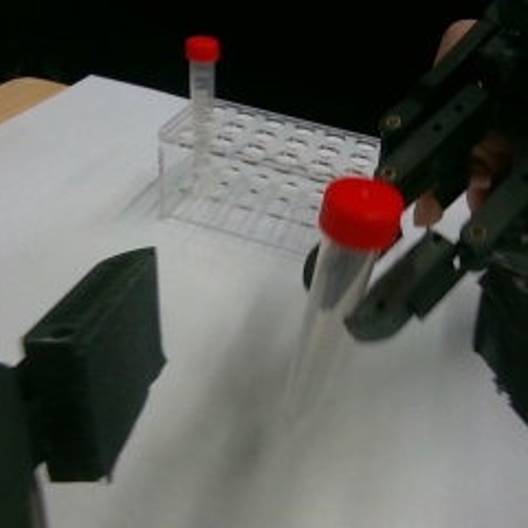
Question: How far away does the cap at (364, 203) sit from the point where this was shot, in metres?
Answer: Roughly 0.120 m.

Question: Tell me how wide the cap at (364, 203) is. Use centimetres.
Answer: Roughly 2.0 cm.

